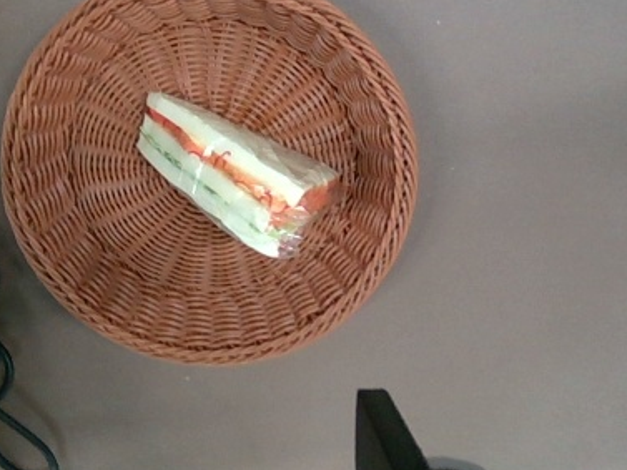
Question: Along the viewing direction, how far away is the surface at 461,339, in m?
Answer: About 0.57 m.

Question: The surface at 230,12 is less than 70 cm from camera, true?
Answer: Yes.

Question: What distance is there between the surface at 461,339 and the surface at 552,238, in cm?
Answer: About 11 cm.

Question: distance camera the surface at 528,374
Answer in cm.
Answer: About 59 cm.

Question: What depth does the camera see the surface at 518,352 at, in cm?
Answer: About 58 cm.

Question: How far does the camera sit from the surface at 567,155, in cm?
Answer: About 52 cm.

